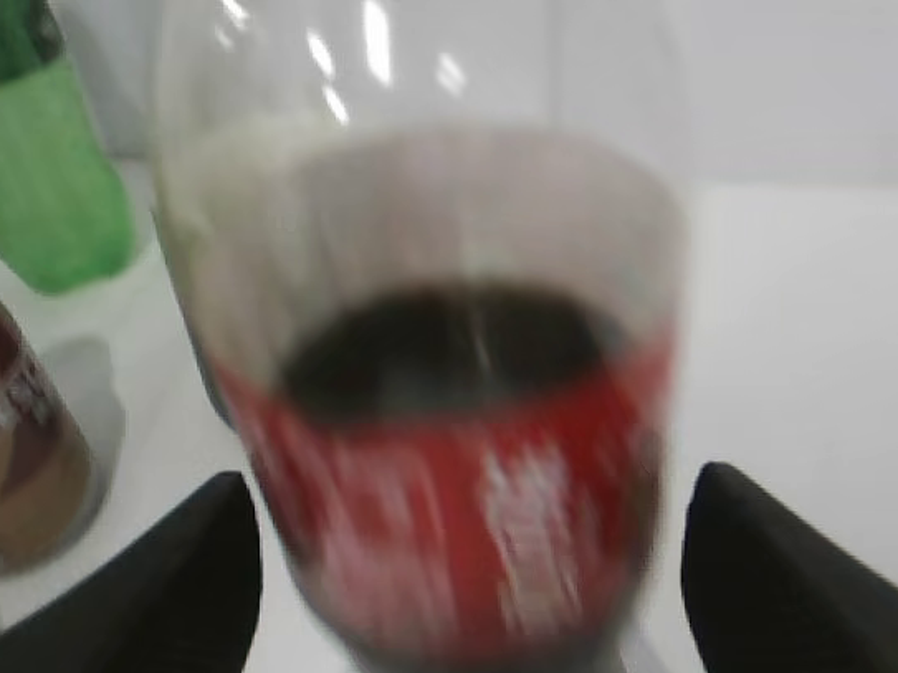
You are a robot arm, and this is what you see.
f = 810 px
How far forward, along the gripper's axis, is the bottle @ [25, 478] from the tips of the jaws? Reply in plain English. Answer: Along the tool axis, the bottle @ [25, 478] sits beyond the tool tip by 9 centimeters.
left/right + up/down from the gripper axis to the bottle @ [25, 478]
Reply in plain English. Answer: Aligning the claw with the bottle @ [25, 478] in the tool frame takes 12 centimeters left and 4 centimeters down.
